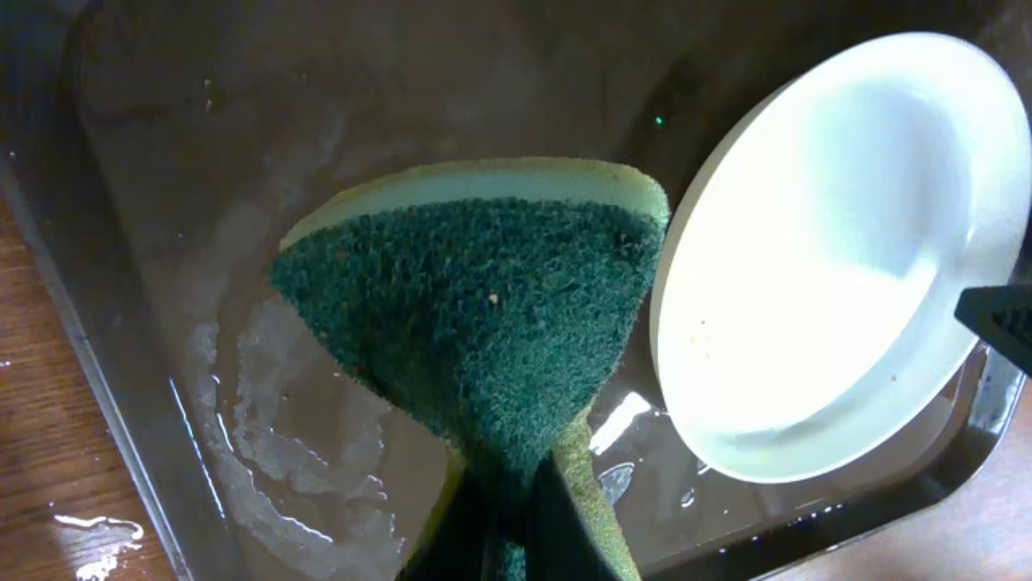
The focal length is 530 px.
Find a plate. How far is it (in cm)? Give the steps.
Pixel: (839, 242)
Edge pixels: (725, 473), (949, 36)
Apparent size = sqrt((949 - 725)**2 + (473 - 36)**2) = 491 px
Actual size ~ 19.2 cm
Depth = focal length * actual size / apparent size = 530 * 19.2 / 491 = 20.7 cm
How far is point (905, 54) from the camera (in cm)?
18.8
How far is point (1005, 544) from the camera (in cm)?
39.0
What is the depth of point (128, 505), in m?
0.172
